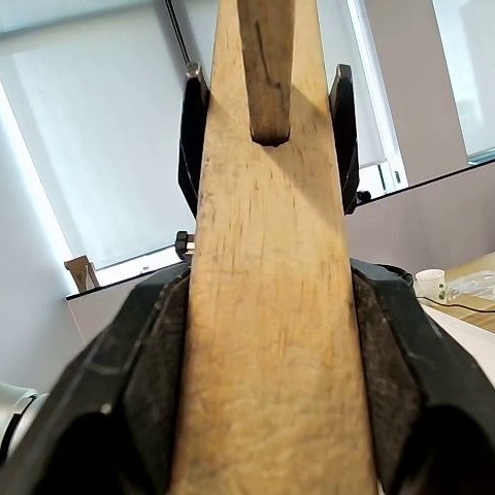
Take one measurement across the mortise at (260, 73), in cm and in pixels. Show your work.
True span ≈ 1.1 cm
Edges: (244, 73), (291, 73)
Span in pixels = 291 − 244 = 47 px
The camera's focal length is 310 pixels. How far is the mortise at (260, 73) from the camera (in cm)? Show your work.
Distance from the camera = focal length × true span ÷ span in pixels = 310 × 1.1 ÷ 47 = 7.3 cm
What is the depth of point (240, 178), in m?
0.088
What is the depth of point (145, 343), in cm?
5.8
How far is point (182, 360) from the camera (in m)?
0.071
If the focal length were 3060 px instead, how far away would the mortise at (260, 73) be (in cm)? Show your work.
Distance from the camera = focal length × true span ÷ span in pixels = 3060 × 1.1 ÷ 47 = 71.6 cm
